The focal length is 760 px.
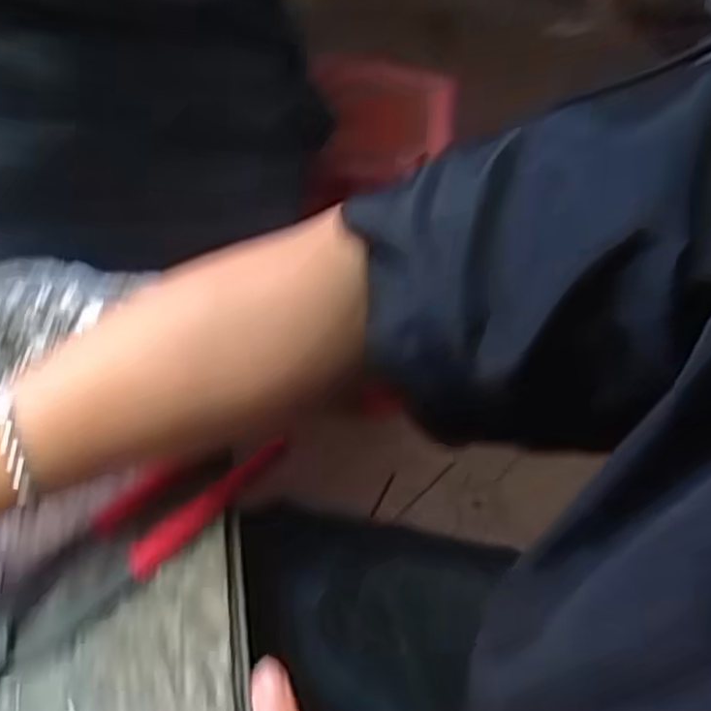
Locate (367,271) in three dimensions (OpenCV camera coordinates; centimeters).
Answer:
(0.2, -3.1, 30.1)

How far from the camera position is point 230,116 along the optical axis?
53.0cm

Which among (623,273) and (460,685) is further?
(460,685)

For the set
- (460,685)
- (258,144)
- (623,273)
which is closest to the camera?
(623,273)

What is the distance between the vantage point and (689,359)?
0.268m

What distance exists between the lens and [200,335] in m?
0.282

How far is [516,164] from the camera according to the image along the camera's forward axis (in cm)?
28.2

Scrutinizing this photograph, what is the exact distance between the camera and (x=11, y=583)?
1.002 ft

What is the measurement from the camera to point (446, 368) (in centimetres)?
29.9

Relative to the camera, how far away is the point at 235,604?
321 millimetres

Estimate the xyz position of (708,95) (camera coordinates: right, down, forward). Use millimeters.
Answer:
(103, -77, 263)

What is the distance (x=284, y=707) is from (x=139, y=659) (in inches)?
2.63

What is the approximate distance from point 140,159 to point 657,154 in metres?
0.369

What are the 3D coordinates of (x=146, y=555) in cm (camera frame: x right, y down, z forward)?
(-9.3, 8.9, 31.9)

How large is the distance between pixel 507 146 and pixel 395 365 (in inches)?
3.41

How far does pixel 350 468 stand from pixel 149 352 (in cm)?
36.1

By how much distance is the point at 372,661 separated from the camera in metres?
0.457

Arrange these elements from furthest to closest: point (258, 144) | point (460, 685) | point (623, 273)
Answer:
point (258, 144) → point (460, 685) → point (623, 273)

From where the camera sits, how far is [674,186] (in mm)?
255

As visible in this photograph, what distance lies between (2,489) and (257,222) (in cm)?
33.6

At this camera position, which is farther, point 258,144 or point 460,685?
point 258,144

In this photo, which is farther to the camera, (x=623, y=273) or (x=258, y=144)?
(x=258, y=144)

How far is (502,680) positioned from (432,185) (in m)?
0.237
